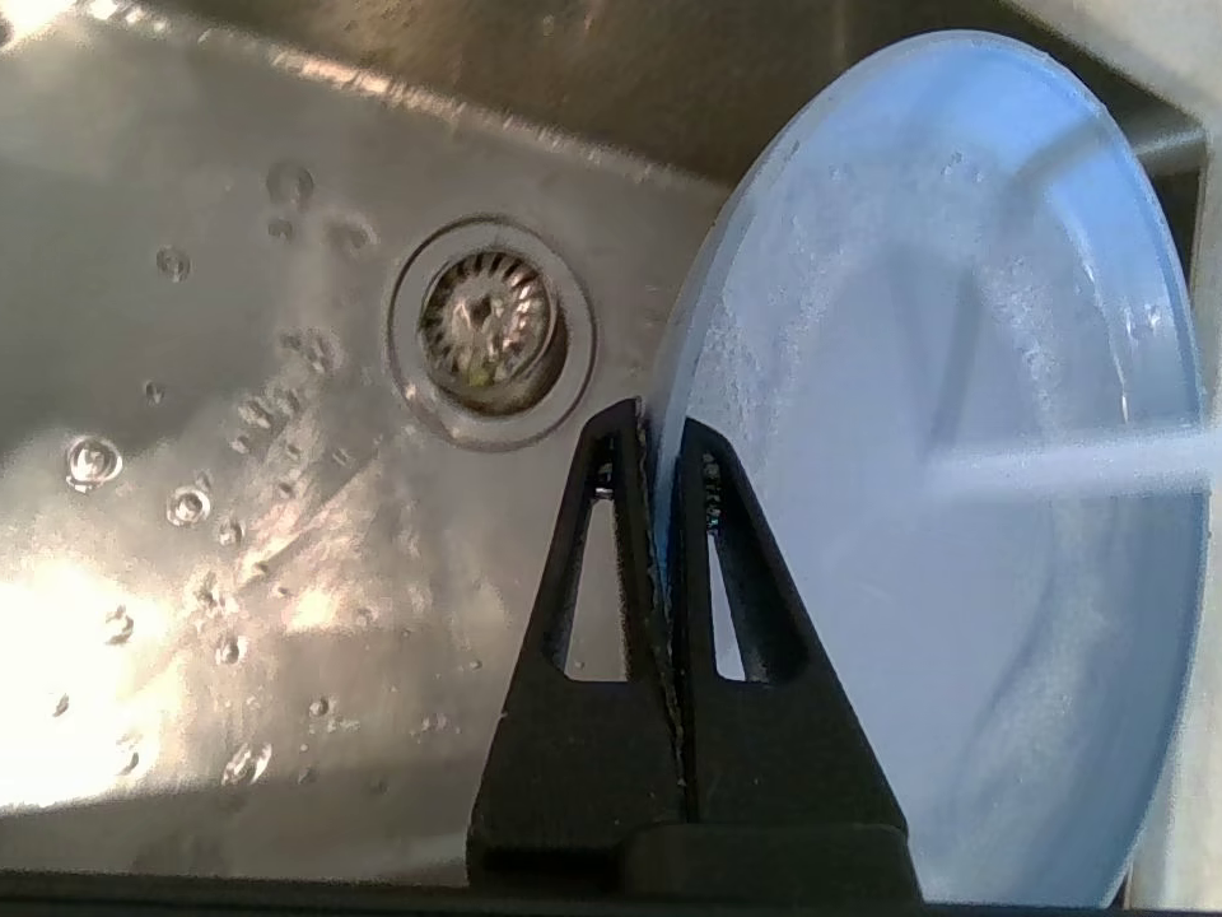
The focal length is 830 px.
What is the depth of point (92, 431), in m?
0.322
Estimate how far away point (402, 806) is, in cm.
41.4
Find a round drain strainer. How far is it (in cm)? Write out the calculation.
Pixel: (488, 313)
Opposite edges: (491, 219), (491, 447)
Apparent size = 447 - 219 = 228 px
True size ≈ 11.4 cm
Depth = focal length × true size / apparent size = 830 × 11.4 / 228 = 41.5 cm
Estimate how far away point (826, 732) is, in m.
0.082
